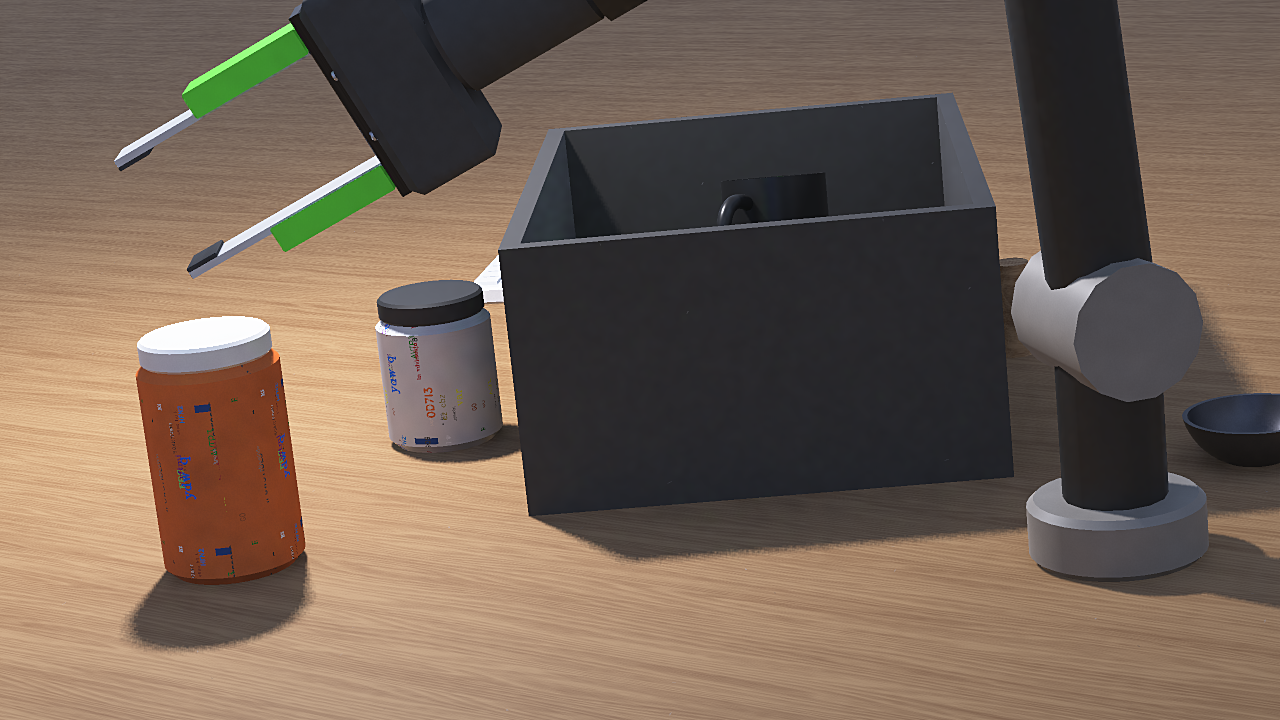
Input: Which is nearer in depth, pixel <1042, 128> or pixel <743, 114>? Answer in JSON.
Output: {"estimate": "pixel <1042, 128>"}
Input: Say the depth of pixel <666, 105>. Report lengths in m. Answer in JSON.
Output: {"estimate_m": 3.10}
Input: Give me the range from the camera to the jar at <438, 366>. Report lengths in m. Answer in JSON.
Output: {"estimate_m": 1.84}
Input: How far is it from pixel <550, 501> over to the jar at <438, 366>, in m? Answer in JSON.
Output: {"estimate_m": 0.18}
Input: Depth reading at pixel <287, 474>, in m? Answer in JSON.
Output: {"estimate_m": 1.65}
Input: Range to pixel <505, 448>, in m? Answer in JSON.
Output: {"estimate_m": 1.86}
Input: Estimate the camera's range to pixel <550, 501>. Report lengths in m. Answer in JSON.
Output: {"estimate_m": 1.71}
